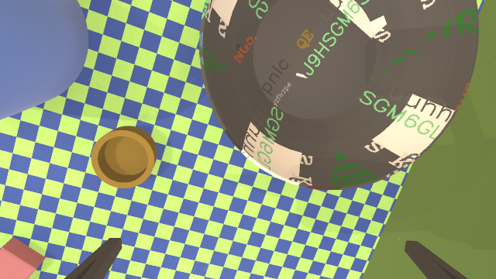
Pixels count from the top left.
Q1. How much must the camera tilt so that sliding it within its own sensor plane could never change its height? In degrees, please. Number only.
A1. 15

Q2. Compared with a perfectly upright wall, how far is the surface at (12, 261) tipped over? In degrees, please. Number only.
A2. 89

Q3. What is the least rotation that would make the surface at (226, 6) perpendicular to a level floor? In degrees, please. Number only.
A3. 34

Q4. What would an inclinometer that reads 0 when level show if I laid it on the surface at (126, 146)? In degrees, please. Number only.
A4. 0

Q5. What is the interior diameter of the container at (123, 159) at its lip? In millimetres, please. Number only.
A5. 26

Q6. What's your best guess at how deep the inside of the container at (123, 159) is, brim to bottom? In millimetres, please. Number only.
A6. 12

